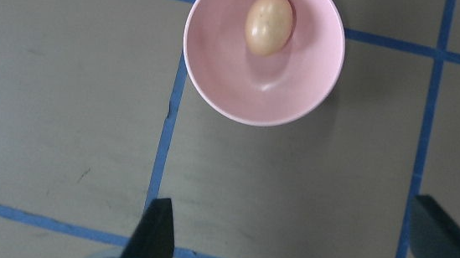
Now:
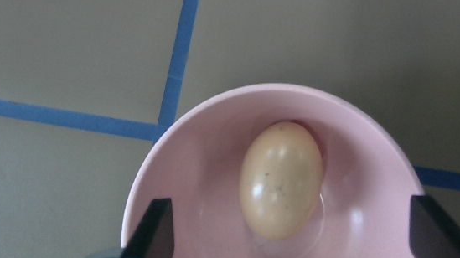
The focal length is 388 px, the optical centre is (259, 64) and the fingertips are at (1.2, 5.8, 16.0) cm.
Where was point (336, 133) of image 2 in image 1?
[303, 2]
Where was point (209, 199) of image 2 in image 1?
[226, 38]
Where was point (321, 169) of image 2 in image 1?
[292, 23]
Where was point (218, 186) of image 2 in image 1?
[231, 31]
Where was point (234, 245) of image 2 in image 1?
[239, 64]
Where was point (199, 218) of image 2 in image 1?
[220, 47]
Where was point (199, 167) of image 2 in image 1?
[222, 16]
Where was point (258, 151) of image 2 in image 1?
[256, 6]
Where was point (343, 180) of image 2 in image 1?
[304, 31]
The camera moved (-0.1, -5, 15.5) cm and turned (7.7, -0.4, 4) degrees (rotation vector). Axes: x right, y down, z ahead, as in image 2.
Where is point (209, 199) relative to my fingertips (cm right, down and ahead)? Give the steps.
In image 1: (226, 38)
Lens distortion: small
Corrected for the turn = (226, 38) rotated by (-7.7, 0.4, -4) degrees = (229, 92)
Disparity in y = 92 - 199 = -107 px
Pixels from centre = 92 - 64 = 28 px
Depth = (focal length * move down - pixels from centre * move ahead) / disparity = (388 * (-5) - 28 * 15.5) / (-107) = (-1940 - 434) / (-107) = -2374 / (-107) = 22.2 cm
Right of the camera = (x - centre x) * depth / focal length = (209 - 259) * 22.2 / 388 = -2.9 cm
Down from the camera = (y - centre y) * depth / focal length = (199 - 64) * 22.2 / 388 = 7.7 cm
Offset = (right, down, depth) - fingertips = (-2.9, 7.7, 22.2) - (1.2, 5.8, 16.0) = (-4.1, 1.9, 6.2) cm
Is that point where the fingertips would close? no
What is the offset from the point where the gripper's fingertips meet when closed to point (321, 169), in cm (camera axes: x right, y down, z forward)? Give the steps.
In image 1: (292, 23)
Lens distortion: small
Corrected for the turn = (292, 23) rotated by (-7.7, 0.4, -4) degrees = (293, 73)
Disparity in y = 73 - 169 = -96 px
Pixels from centre = 73 - 64 = 9 px
Depth = (focal length * move down - pixels from centre * move ahead) / disparity = (388 * (-5) - 9 * 15.5) / (-96) = (-1940 - 139.5) / (-96) = -2079.5 / (-96) = 21.7 cm
Right of the camera = (x - centre x) * depth / focal length = (321 - 259) * 21.7 / 388 = 3.5 cm
Down from the camera = (y - centre y) * depth / focal length = (169 - 64) * 21.7 / 388 = 5.9 cm
Offset = (right, down, depth) - fingertips = (3.5, 5.9, 21.7) - (1.2, 5.8, 16.0) = (2.3, 0.1, 5.7) cm
Is that point where the fingertips would close? no
